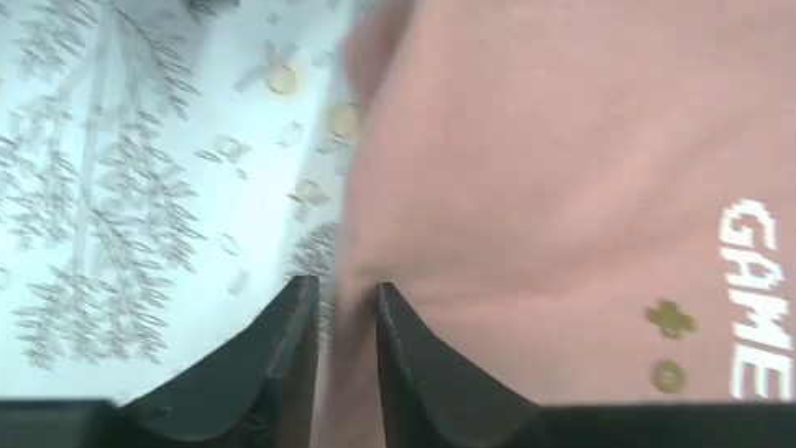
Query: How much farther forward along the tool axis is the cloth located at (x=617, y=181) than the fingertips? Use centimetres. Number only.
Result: 2.7
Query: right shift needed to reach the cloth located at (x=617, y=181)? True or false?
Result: True
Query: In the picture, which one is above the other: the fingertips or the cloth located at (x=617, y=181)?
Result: The cloth located at (x=617, y=181)
